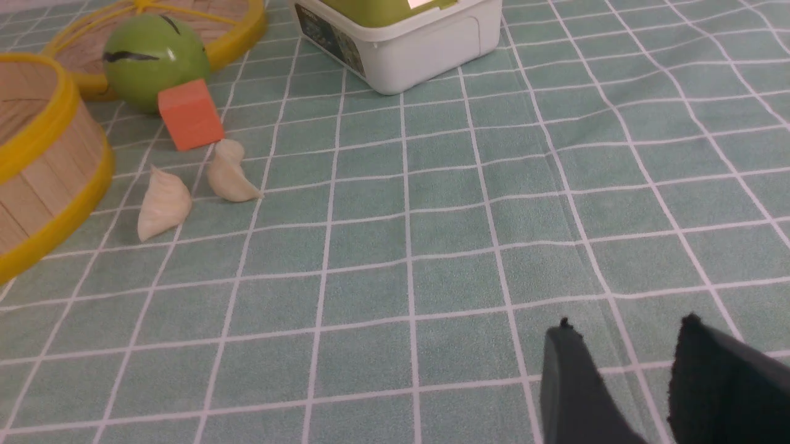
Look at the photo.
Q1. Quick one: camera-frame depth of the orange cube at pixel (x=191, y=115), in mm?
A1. 402

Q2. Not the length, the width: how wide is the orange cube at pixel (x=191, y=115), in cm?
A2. 3.7

